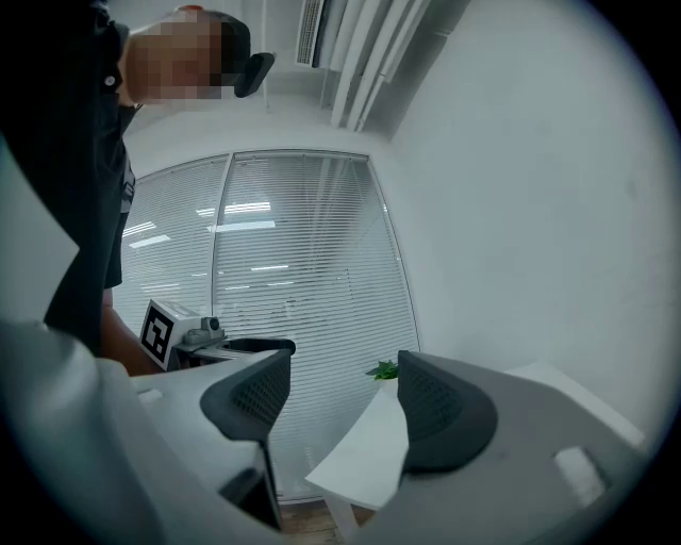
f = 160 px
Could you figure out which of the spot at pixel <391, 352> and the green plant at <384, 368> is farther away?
spot at pixel <391, 352>
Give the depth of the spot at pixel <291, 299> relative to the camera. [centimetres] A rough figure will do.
80
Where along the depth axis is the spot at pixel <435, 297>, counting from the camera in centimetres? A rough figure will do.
88
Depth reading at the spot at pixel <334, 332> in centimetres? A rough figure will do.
80
